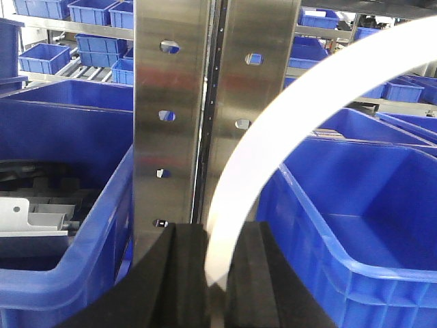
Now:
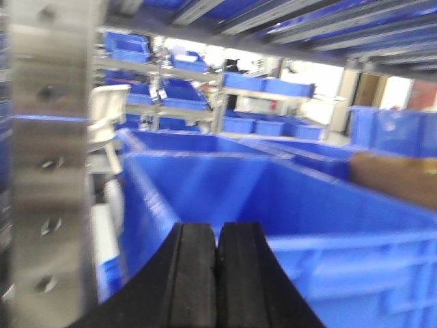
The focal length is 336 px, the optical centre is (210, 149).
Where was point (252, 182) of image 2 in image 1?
[389, 172]
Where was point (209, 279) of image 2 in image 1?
on the gripper
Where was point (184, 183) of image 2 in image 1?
[313, 165]
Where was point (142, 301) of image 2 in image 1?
on the gripper
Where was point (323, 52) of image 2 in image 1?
out of view
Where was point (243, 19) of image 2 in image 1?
out of view
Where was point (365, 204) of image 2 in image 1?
out of view
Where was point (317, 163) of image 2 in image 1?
out of view
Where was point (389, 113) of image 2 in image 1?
out of view
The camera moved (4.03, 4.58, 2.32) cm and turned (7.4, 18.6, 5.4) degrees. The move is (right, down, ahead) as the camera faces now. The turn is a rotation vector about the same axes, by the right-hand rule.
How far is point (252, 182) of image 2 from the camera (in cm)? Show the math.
Same point in image 1: (389, 172)
Lens distortion: small
Corrected for the turn = (389, 172) rotated by (-7.4, -18.6, -5.4) degrees = (270, 201)
Shift in y = 201 − 182 = 19 px
Pixels from centre = 201 − 149 = 52 px
Depth = (focal length × move down − pixels from centre × move ahead) ÷ shift = (336 × 4.58 − 52 × 2.32) ÷ 19 = (1538.88 − 120.64) ÷ 19 = 1418.24 ÷ 19 = 74.6 cm
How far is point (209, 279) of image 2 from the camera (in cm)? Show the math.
Same point in image 1: it moves with the camera, so can't triangulate
Estimated depth ≈ 8.7 cm
